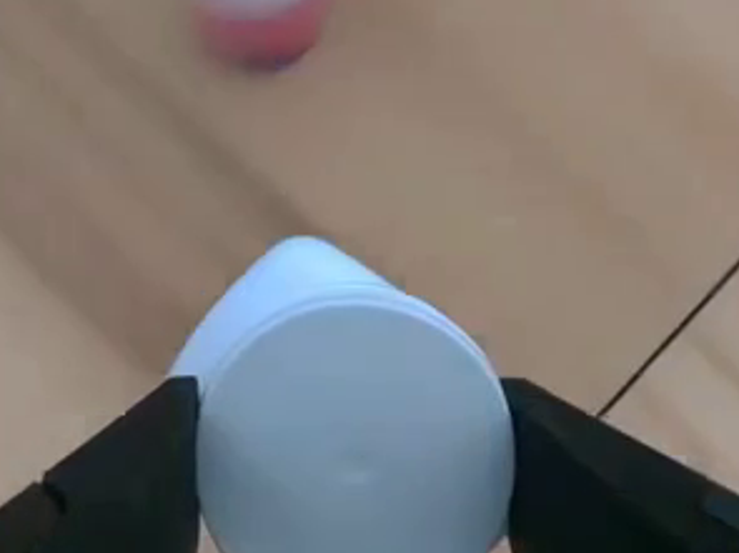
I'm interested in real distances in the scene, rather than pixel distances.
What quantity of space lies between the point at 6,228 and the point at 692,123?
0.229m

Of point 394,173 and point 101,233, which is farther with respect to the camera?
point 101,233

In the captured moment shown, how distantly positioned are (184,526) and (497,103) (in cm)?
19.3

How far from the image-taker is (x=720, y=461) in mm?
308

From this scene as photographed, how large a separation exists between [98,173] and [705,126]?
0.199 meters

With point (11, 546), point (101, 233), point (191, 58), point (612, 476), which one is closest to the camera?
point (11, 546)

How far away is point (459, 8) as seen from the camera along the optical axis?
25.1cm

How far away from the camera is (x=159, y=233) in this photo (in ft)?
0.926

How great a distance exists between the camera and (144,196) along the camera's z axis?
282mm

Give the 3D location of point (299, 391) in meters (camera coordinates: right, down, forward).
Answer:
(-0.009, 0.014, 0.096)

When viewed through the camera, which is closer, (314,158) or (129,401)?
(314,158)

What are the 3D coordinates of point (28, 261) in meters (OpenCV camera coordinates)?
(-0.120, -0.005, 0.276)

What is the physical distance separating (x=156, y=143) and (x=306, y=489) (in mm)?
212

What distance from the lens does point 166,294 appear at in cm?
28.2

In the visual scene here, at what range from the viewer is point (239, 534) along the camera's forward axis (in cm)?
9.5

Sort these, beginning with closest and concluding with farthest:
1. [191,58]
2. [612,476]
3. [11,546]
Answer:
[11,546]
[612,476]
[191,58]

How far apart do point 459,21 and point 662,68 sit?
0.211 feet

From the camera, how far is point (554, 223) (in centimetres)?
25.5

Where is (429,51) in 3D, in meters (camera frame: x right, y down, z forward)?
(0.017, -0.069, 0.250)

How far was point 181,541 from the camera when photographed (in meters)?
0.086

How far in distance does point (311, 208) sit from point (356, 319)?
0.502 ft

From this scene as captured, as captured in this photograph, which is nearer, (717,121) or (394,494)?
(394,494)

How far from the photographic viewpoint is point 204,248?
28.4 centimetres
